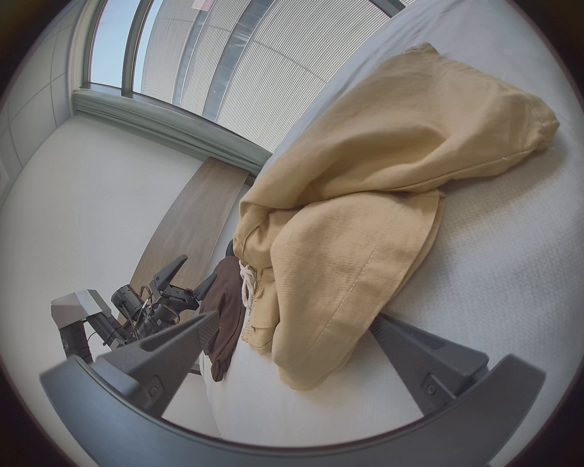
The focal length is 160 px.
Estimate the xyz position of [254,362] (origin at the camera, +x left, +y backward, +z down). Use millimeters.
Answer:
(56, -196, 196)

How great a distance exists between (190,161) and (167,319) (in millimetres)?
1394

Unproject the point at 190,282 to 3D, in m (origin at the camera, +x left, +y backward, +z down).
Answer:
(0.558, -0.766, 0.273)

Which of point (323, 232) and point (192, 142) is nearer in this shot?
point (323, 232)

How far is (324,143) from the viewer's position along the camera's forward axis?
9.1 cm

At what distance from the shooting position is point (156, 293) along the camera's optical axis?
0.683ft

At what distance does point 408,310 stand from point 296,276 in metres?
0.070

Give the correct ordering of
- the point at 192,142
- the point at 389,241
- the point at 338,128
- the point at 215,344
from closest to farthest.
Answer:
the point at 389,241 < the point at 338,128 < the point at 215,344 < the point at 192,142

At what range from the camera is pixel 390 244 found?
0.229 feet

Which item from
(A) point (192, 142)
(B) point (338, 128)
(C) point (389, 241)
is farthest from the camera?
(A) point (192, 142)

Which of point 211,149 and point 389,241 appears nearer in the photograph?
point 389,241

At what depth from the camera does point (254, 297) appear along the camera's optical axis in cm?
25.0

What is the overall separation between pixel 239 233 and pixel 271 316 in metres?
0.099

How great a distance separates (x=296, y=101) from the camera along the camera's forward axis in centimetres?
93.0

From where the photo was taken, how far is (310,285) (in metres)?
0.085

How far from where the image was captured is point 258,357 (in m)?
0.192

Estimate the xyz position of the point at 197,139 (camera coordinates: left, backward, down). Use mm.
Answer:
(746, -1030, -755)

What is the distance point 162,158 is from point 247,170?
0.766 meters

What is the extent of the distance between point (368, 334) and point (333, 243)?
0.070 metres

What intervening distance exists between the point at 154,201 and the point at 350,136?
4.201 feet

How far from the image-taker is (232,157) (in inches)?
46.38

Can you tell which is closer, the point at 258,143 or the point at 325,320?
the point at 325,320

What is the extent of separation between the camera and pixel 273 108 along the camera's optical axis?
0.991 meters
